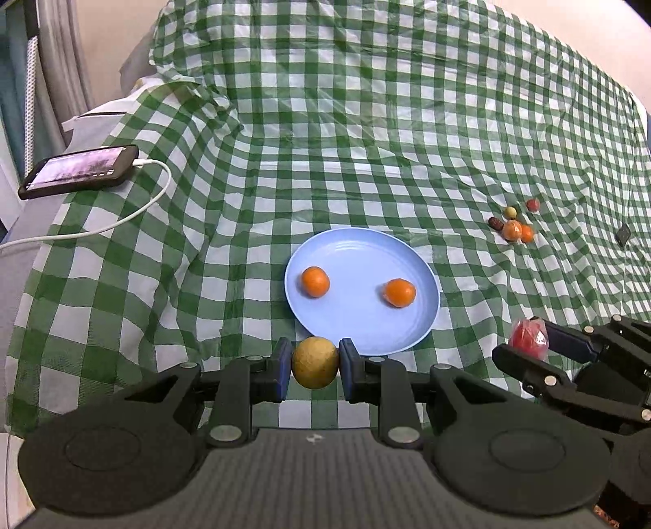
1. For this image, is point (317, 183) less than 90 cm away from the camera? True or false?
True
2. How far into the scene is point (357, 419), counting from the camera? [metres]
0.289 m
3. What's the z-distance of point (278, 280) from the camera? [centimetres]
39.5 cm
